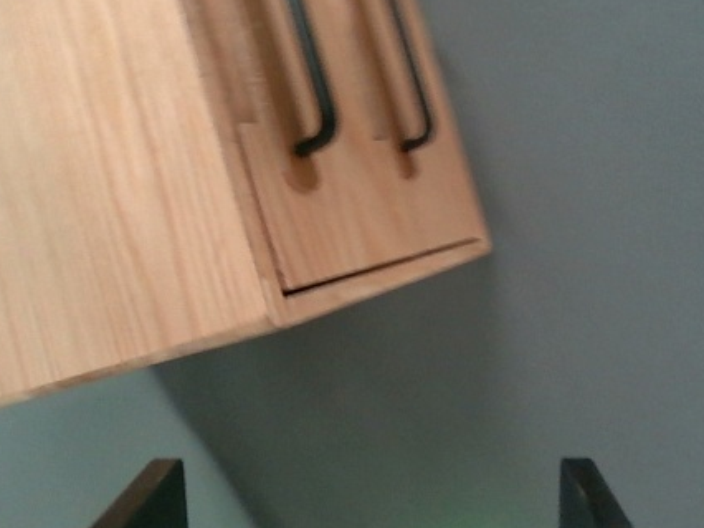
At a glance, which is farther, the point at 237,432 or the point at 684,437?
the point at 237,432

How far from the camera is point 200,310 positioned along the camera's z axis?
35.7 cm

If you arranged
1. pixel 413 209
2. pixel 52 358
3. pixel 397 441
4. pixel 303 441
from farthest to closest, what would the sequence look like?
pixel 303 441
pixel 397 441
pixel 413 209
pixel 52 358

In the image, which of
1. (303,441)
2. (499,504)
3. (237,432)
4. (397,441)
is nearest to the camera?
(499,504)

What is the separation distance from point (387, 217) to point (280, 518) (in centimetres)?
52.5

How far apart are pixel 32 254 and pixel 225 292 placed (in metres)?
0.165

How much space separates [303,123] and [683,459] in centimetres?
45.0

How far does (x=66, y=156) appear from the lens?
1.302 feet

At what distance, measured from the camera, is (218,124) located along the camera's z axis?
0.337m

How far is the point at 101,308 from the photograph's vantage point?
0.401m

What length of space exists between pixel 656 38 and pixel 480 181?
7.81 inches

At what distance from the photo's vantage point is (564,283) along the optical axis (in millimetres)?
584

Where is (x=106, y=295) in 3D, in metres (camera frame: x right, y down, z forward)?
(-0.147, 0.019, 0.397)

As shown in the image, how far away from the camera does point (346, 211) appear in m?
0.418

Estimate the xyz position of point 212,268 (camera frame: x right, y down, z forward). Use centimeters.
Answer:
(-7.4, 0.3, 34.8)

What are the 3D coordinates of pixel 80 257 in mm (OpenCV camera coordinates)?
(-166, -4, 405)

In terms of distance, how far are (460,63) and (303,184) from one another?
0.293 metres

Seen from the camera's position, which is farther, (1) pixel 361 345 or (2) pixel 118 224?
(1) pixel 361 345

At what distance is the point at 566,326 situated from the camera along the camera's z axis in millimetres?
591

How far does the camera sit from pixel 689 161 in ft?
1.675

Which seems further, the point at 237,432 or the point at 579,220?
the point at 237,432

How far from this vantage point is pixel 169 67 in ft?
1.123

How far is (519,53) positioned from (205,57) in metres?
0.337
